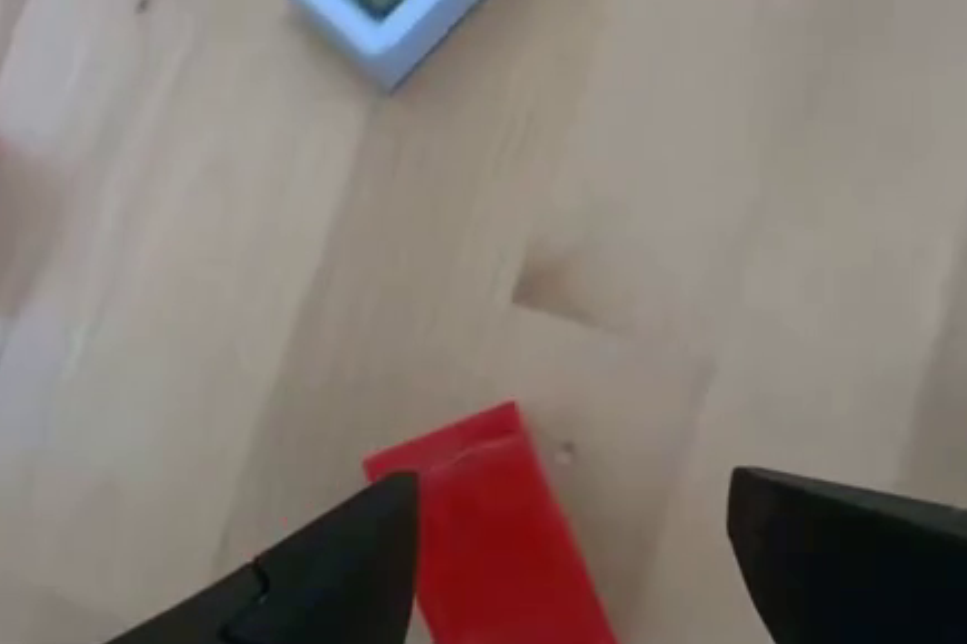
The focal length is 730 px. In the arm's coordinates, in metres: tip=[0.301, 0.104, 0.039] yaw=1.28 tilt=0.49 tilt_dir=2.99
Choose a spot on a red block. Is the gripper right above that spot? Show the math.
Red block: at (502, 567)
Going straight down, the gripper lands at: (581, 492)
Gap right in the picture ≈ -0.017 m
Gap up in the picture ≈ -0.014 m
Picture right, in the arm's axes = (cos(yaw), sin(yaw)) = (cos(1.28), sin(1.28)) = (0.287, 0.958)
Picture up, in the arm's axes = (-sin(yaw), cos(yaw)) = (-0.958, 0.287)
Move = gap right · picture right + gap up · picture up = -0.017 · (0.287, 0.958) + (-0.014) · (-0.958, 0.287) = (0.009, -0.020) m
New position = tip + move = (0.301, 0.104) + (0.009, -0.020) = (0.310, 0.084) m
Length of the move = √(0.009² + (-0.020)²) = 0.022 m
Lined up (within 0.02 m)? 0.022 ≥ 0.02, so no
